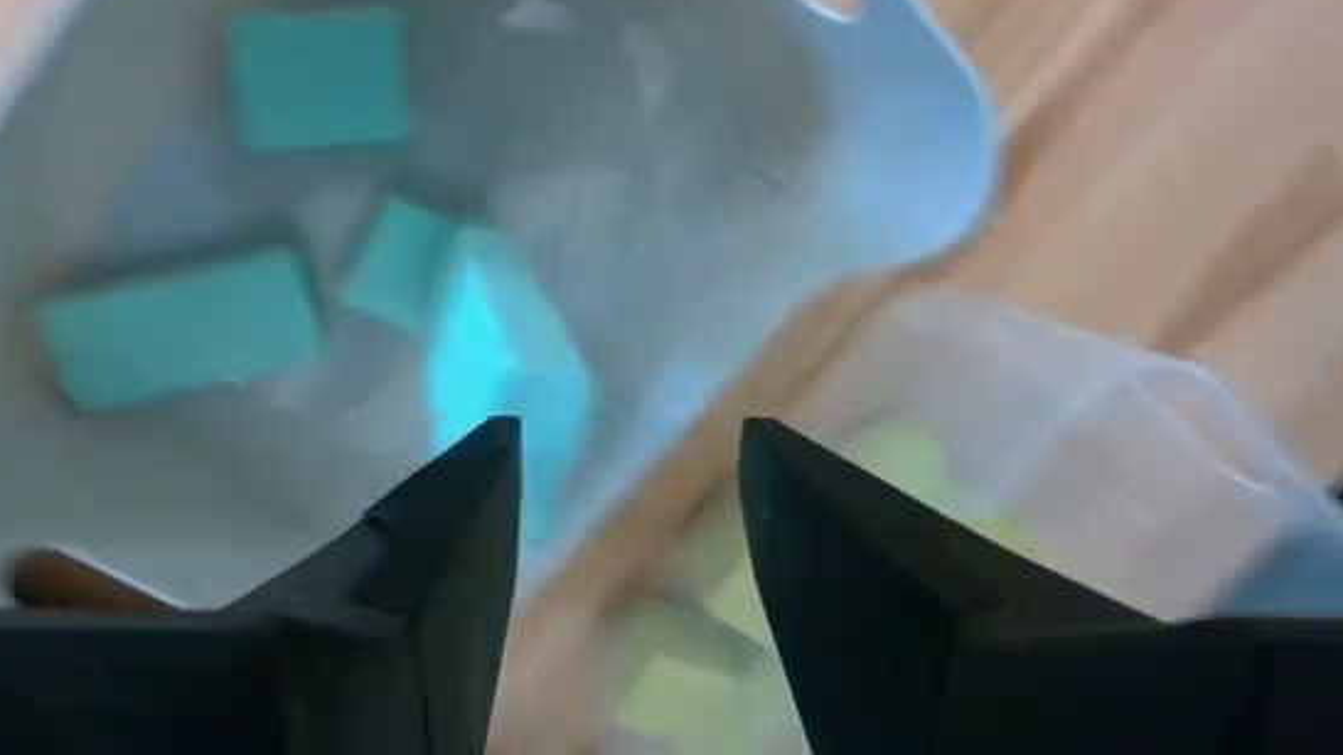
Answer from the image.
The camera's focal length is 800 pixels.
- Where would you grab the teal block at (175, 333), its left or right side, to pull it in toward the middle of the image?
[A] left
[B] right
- B
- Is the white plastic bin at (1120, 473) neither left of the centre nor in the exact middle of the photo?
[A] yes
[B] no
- A
